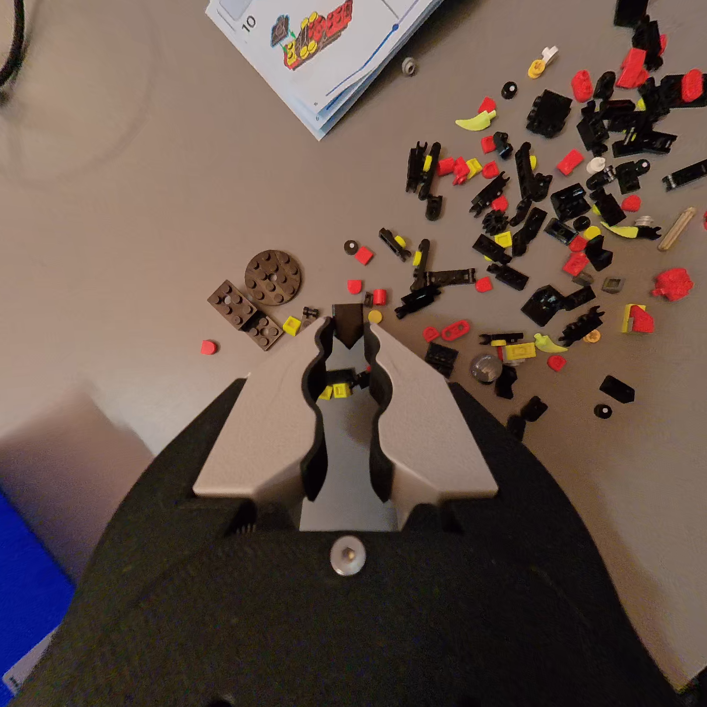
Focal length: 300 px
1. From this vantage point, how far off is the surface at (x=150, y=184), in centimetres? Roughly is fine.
roughly 18 centimetres
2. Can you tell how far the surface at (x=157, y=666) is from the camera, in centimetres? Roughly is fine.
roughly 4 centimetres
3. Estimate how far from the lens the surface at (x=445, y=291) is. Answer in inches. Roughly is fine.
roughly 7 inches
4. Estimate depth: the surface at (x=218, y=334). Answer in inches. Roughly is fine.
roughly 7 inches
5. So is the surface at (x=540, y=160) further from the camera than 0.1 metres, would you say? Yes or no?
yes
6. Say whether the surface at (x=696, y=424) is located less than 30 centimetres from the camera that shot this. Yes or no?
yes
